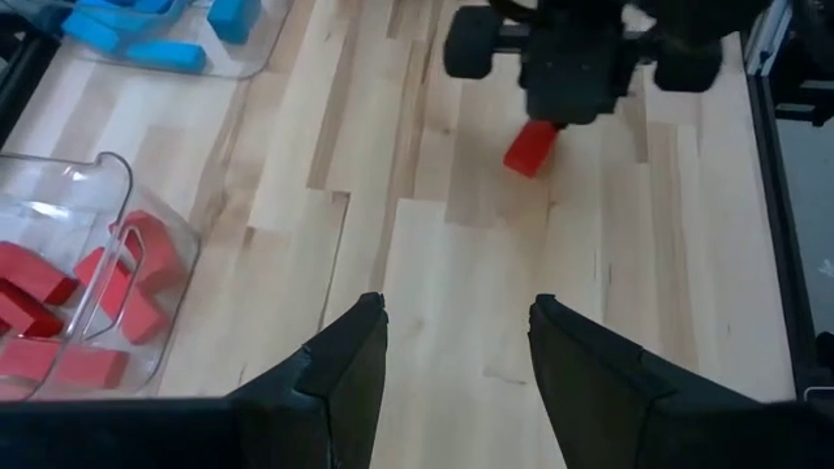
(1) Which vertical way does the arm shift, in its camera's picture, to aim straight at the red block @ x=24, y=313? Use a full sentence.
Solution: To point straight at the red block @ x=24, y=313, the robot's hand shifts in its camera picture down.
(2) Range to the blue block @ x=227, y=25? (Unit: cm) Use a full sentence.
Solution: The camera sees the blue block @ x=227, y=25 at a depth of 42.8cm.
(3) Looking at the image, is the red block @ x=24, y=313 situated on the gripper's left or right? Use a full sentence.
Solution: In the photo, the red block @ x=24, y=313 is found to the left of the gripper.
